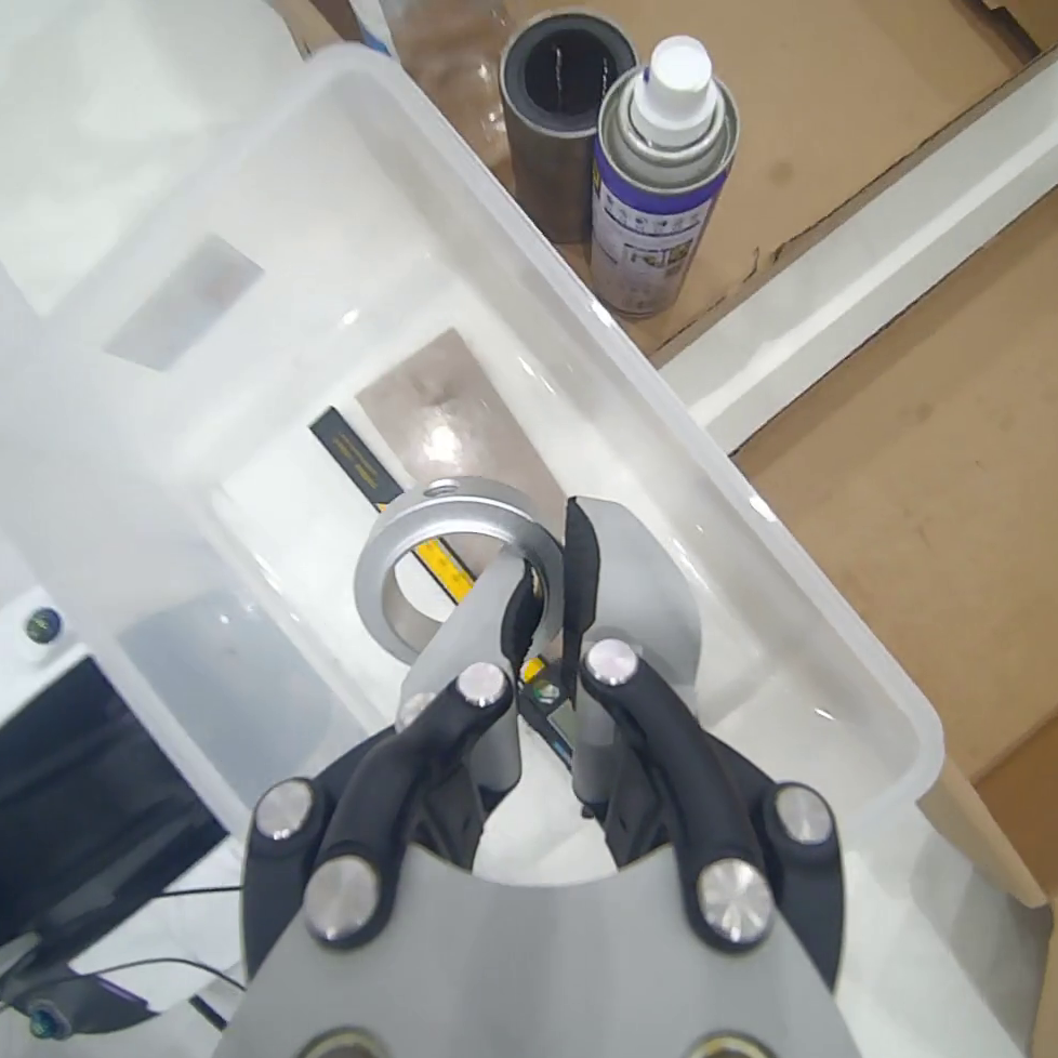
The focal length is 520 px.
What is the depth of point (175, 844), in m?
0.696
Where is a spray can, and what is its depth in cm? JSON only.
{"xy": [668, 120], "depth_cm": 14.0}
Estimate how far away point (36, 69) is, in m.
0.254
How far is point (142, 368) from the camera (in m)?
0.197
